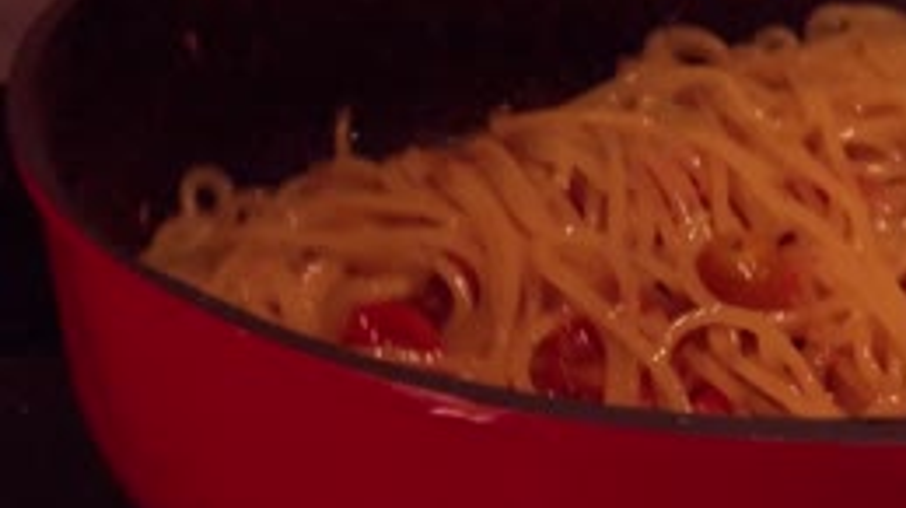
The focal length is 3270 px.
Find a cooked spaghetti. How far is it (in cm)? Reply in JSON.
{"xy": [785, 225], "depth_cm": 61.7}
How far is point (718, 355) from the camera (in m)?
0.583
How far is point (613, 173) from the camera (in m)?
0.631
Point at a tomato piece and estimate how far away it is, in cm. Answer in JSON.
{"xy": [750, 275], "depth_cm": 60.1}
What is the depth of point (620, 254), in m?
0.605
